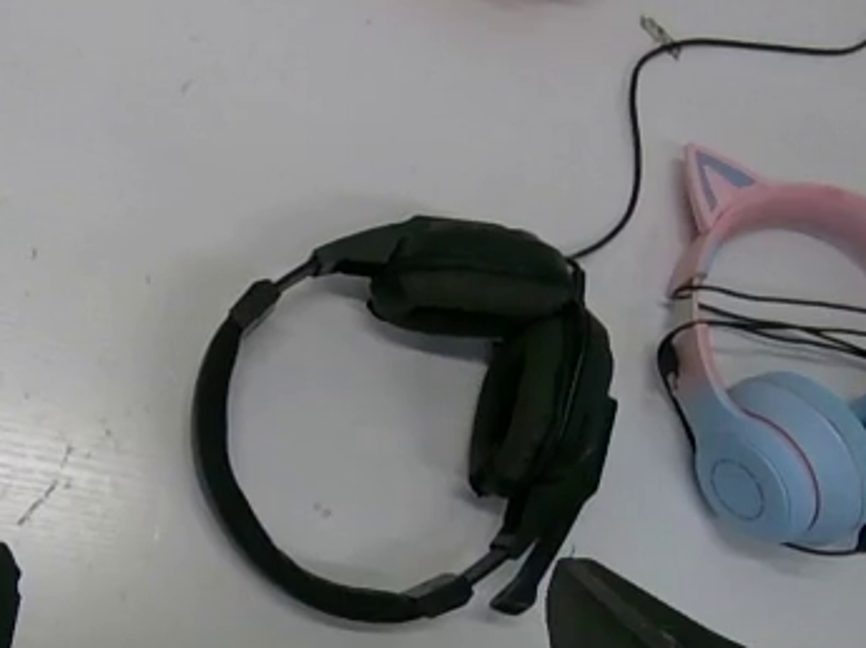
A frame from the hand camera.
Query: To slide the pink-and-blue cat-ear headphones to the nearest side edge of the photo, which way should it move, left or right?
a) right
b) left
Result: a)
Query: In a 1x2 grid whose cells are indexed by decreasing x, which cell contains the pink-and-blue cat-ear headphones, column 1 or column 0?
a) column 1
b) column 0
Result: b)
